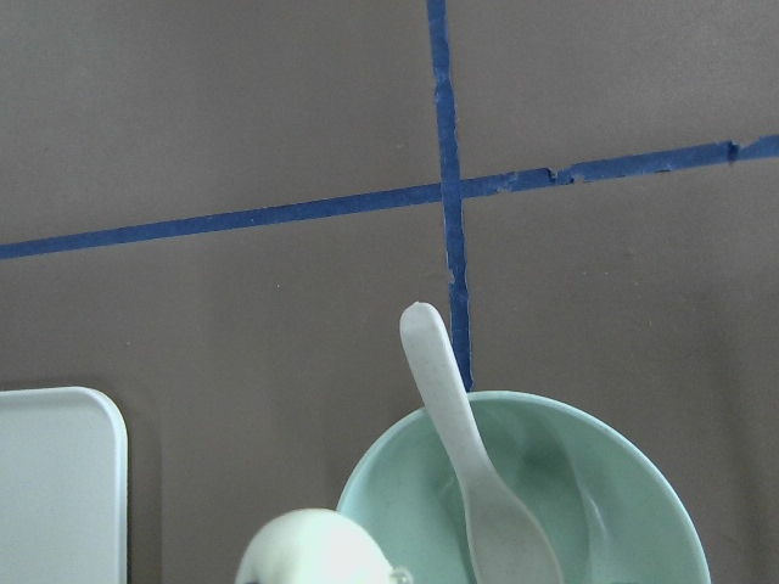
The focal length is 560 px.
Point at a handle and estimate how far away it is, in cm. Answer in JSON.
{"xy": [450, 386], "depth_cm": 24.0}
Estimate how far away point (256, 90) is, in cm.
33.1
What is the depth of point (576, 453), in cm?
22.5
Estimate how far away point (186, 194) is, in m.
0.336
